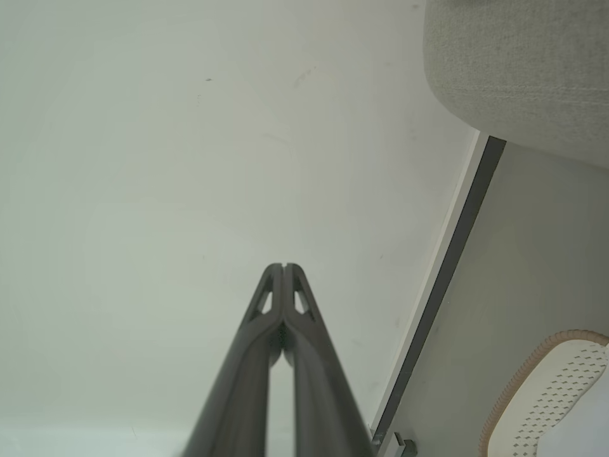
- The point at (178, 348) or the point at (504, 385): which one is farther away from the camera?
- the point at (178, 348)
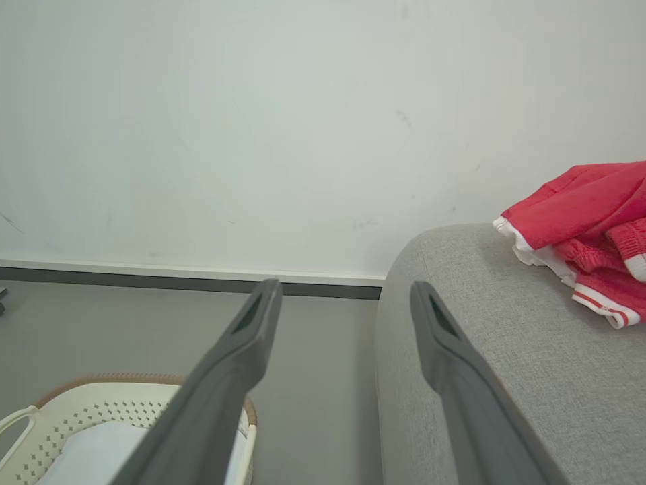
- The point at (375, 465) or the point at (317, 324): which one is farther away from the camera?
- the point at (317, 324)
